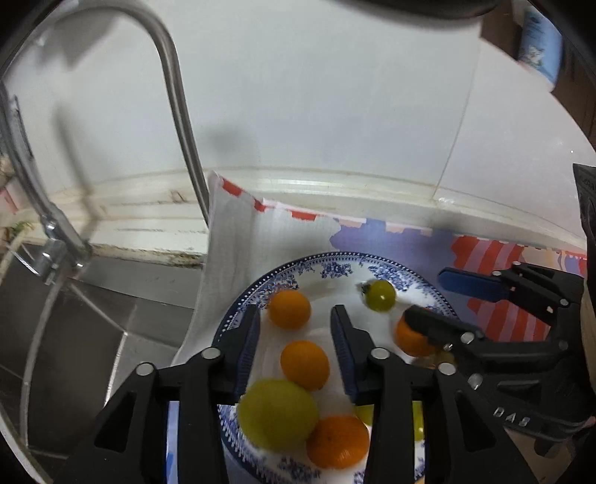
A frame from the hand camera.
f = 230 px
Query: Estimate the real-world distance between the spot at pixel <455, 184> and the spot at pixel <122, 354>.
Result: Approximately 24.3 inches.
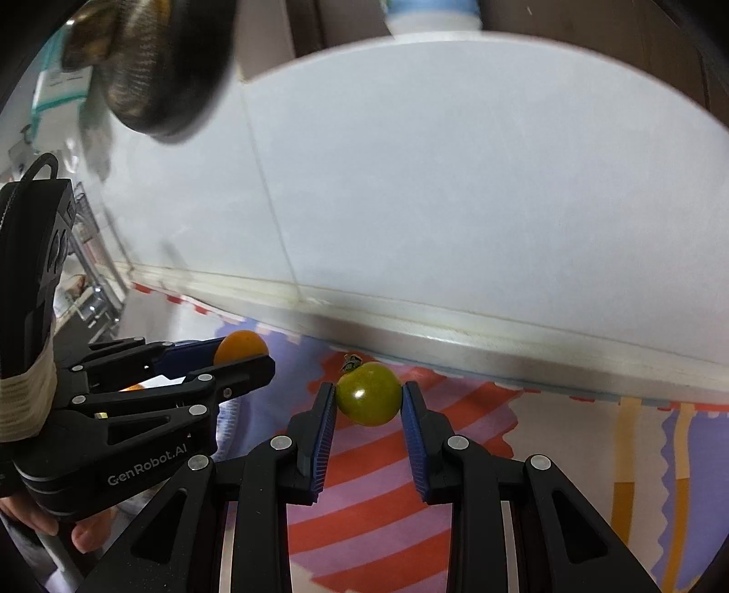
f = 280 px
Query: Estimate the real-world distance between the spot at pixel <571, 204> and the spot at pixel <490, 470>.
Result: Approximately 5.6 inches.
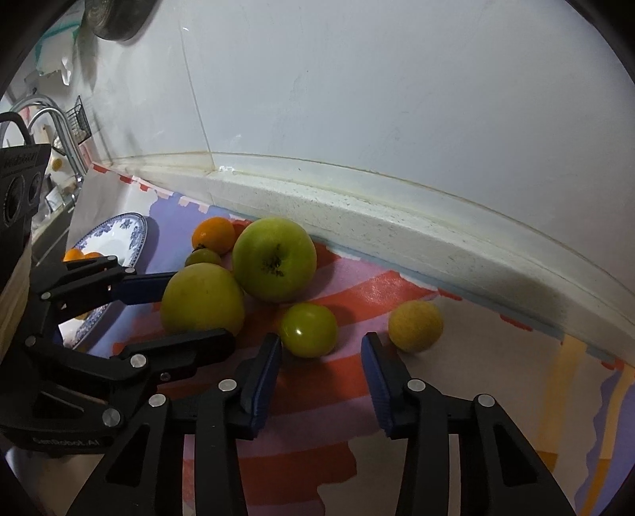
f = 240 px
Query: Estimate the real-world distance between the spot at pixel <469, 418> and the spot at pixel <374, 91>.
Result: Approximately 5.7 inches.
